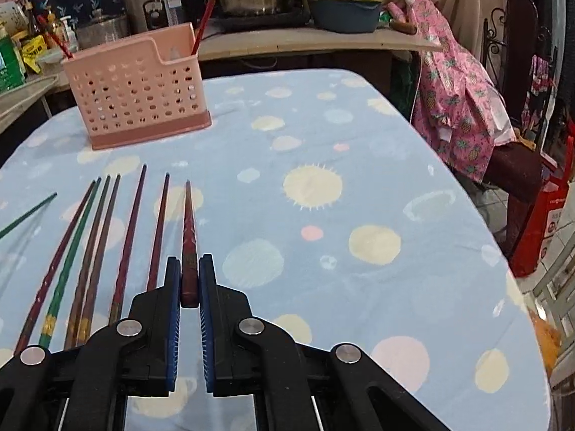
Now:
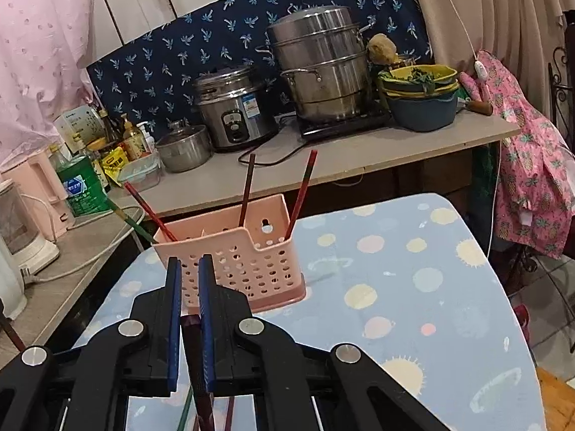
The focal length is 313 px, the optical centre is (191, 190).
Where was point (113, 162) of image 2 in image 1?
[33, 50]
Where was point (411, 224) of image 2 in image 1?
[321, 84]
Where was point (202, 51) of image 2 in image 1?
out of view
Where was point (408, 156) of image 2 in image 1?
[323, 43]
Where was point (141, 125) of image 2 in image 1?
[64, 19]
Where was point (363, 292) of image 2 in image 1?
[270, 121]
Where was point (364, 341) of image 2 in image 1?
[273, 153]
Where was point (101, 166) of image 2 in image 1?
[21, 53]
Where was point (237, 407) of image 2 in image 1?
[137, 211]
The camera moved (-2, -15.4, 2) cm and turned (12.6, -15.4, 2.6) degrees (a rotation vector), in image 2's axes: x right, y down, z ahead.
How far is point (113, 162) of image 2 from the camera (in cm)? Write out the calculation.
Same point in image 1: (33, 50)
Lens distortion: too large to triangulate
Depth by eye ≈ 115.5 cm
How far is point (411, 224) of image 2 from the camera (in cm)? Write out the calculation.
Same point in image 1: (321, 84)
Lens distortion: too large to triangulate
Depth by eye ≈ 43.0 cm
